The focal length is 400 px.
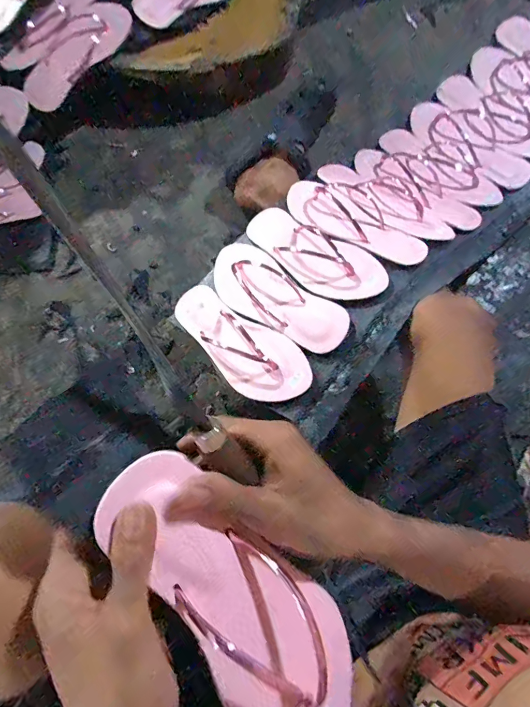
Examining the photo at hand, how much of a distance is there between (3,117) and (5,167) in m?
0.086

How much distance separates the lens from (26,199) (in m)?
0.763

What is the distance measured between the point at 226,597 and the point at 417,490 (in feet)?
0.965

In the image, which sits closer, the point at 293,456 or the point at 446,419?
the point at 293,456

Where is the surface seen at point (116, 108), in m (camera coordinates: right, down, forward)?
(-0.281, -0.464, 0.756)

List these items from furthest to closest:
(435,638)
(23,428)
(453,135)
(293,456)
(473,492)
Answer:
(453,135)
(23,428)
(473,492)
(435,638)
(293,456)

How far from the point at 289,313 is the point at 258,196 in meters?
0.271

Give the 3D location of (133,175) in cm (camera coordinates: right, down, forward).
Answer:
(-25.2, -34.0, 76.4)

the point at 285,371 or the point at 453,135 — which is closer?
the point at 285,371

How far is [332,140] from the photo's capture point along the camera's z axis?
0.724 m

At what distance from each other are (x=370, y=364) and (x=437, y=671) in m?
0.313

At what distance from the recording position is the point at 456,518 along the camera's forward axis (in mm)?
449

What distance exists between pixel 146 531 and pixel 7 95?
85.2cm

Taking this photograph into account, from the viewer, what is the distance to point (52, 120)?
753mm

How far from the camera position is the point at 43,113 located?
74.6cm

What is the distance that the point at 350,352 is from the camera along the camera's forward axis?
52.0 cm

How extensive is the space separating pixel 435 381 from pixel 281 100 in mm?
539

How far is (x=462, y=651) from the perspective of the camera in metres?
0.287

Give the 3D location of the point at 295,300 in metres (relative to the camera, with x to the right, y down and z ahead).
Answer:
(0.042, -0.074, 0.560)

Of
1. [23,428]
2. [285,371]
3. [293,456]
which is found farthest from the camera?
[23,428]

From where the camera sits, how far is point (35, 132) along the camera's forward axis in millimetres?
751

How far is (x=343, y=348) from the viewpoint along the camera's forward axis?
522 millimetres

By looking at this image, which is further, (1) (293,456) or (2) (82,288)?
(2) (82,288)
